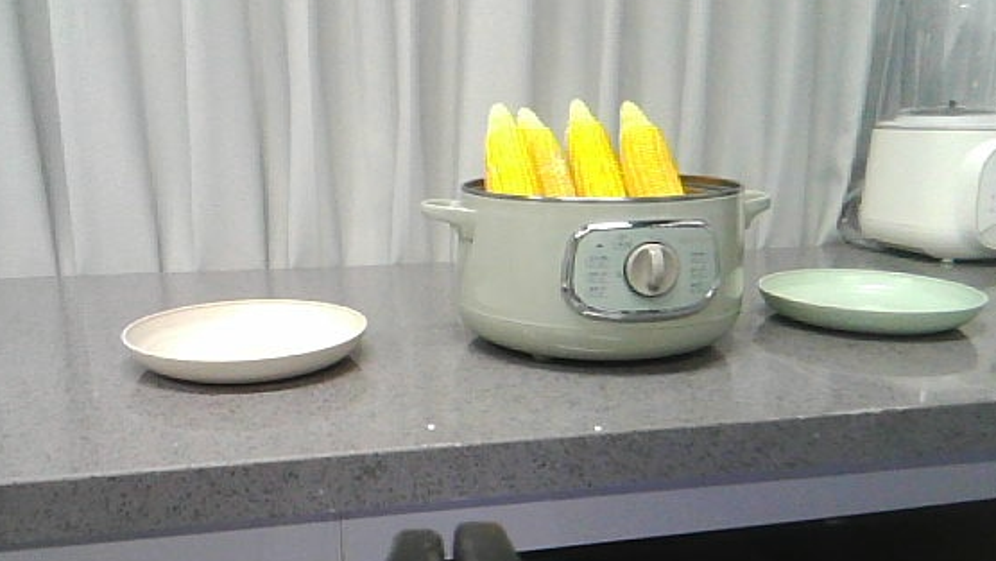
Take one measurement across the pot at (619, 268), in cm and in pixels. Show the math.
True size ~ 22.5 cm
Opposite edges: (456, 271), (739, 266)
Size in pixels = sqrt((739 - 456)**2 + (271 - 266)**2) = 283 px
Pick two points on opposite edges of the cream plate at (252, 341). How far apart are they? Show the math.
True size ~ 18.2 cm
Opposite edges: (122, 341), (357, 341)
Size in pixels = 357 - 122 = 235 px
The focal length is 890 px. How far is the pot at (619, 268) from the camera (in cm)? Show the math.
Depth = focal length * true size / size in pixels = 890 * 22.5 / 283 = 70.8 cm
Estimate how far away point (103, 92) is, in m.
1.035
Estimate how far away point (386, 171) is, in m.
1.131
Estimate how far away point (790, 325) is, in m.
0.831
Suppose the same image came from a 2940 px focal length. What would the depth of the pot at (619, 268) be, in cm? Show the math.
Depth = focal length * true size / size in pixels = 2940 * 22.5 / 283 = 233.7 cm
